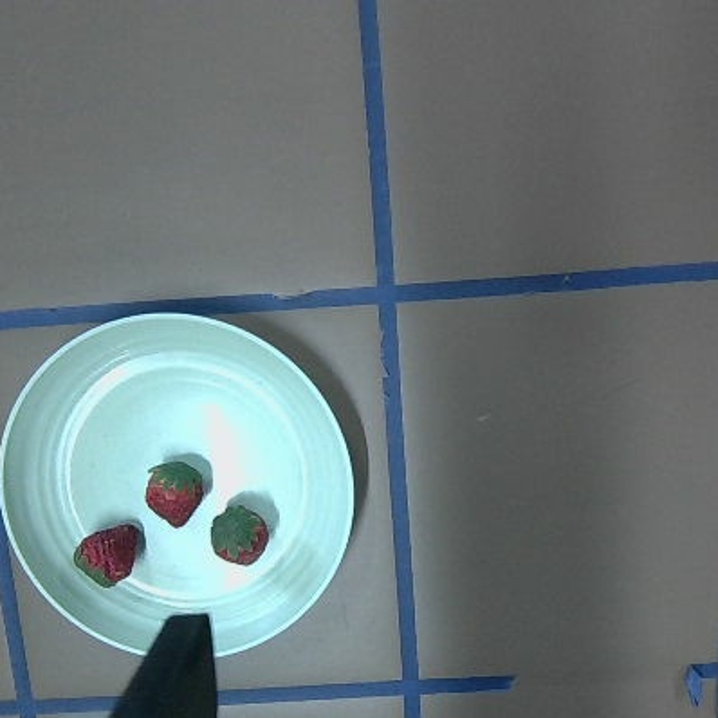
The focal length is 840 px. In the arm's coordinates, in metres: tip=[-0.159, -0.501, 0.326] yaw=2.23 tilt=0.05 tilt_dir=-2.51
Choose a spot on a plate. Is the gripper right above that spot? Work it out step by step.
Plate: at (143, 392)
Where the gripper would land: (437, 406)
Error right in the image ≈ -0.168 m
Error up in the image ≈ 0.012 m
Image right, in the arm's axes = (cos(yaw), sin(yaw)) = (cos(2.23), sin(2.23)) = (-0.612, 0.790)
Image up, in the arm's axes = (-sin(yaw), cos(yaw)) = (-0.790, -0.612)
Move = error right * image right + error up * image up = -0.168 * (-0.612, 0.790) + 0.012 * (-0.790, -0.612) = (0.093, -0.140) m
New position = tip + move = (-0.159, -0.501) + (0.093, -0.140) = (-0.066, -0.641) m
Distance to move = sqrt(0.093^2 + (-0.140)^2) = 0.168 m
Lined up (within 0.02 m)? 0.168 >= 0.02, so no
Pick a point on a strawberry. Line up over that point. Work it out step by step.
Strawberry: at (175, 487)
Where the gripper would land: (437, 406)
Error right in the image ≈ -0.144 m
Error up in the image ≈ -0.037 m
Image right, in the arm's axes = (cos(yaw), sin(yaw)) = (cos(2.23), sin(2.23)) = (-0.612, 0.790)
Image up, in the arm's axes = (-sin(yaw), cos(yaw)) = (-0.790, -0.612)
Move = error right * image right + error up * image up = -0.144 * (-0.612, 0.790) + (-0.037) * (-0.790, -0.612) = (0.117, -0.091) m
New position = tip + move = (-0.159, -0.501) + (0.117, -0.091) = (-0.042, -0.592) m
Distance to move = sqrt(0.117^2 + (-0.091)^2) = 0.148 m
Lined up to begin with (within 0.02 m)? 0.148 >= 0.02, so no
